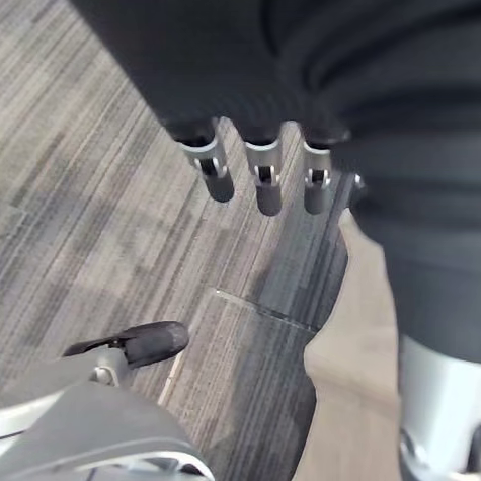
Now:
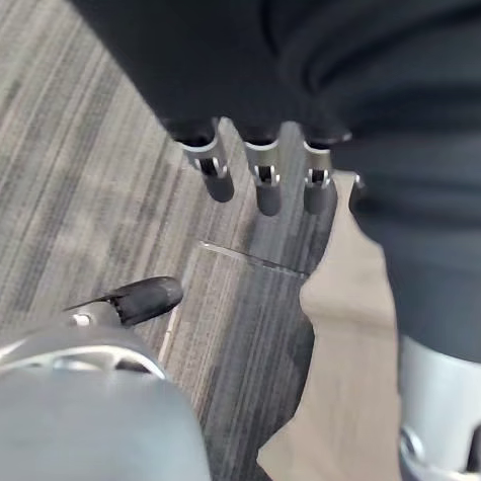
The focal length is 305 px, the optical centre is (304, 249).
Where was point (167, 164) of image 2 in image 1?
[189, 214]
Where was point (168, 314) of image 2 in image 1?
[172, 360]
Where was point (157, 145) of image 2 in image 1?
[182, 196]
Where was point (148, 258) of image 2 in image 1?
[160, 302]
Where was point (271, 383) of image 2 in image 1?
[269, 442]
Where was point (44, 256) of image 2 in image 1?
[62, 294]
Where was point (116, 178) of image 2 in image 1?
[141, 224]
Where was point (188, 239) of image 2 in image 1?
[201, 285]
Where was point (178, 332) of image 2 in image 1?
[179, 379]
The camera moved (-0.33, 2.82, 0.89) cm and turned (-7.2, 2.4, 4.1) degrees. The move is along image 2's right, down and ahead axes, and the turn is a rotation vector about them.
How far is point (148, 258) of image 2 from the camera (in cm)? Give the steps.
In image 1: (160, 302)
Lens distortion: small
Corrected for the turn = (160, 302) rotated by (7.2, -2.4, -4.1) degrees = (149, 274)
Shift in y = 274 − 258 = 16 px
Pixels from centre = 274 − 249 = 25 px
Depth = (focal length × move down − pixels from centre × move ahead) ÷ shift = (305 × 2.82 − 25 × 0.89) ÷ 16 = (860.1 − 22.25) ÷ 16 = 837.85 ÷ 16 = 52.4 cm
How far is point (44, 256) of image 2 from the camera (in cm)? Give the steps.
In image 1: (62, 294)
Lens distortion: small
Corrected for the turn = (62, 294) rotated by (7.2, -2.4, -4.1) degrees = (47, 274)
Shift in y = 274 − 256 = 18 px
Pixels from centre = 274 − 249 = 25 px
Depth = (focal length × move down − pixels from centre × move ahead) ÷ shift = (305 × 2.82 − 25 × 0.89) ÷ 18 = (860.1 − 22.25) ÷ 18 = 837.85 ÷ 18 = 46.5 cm
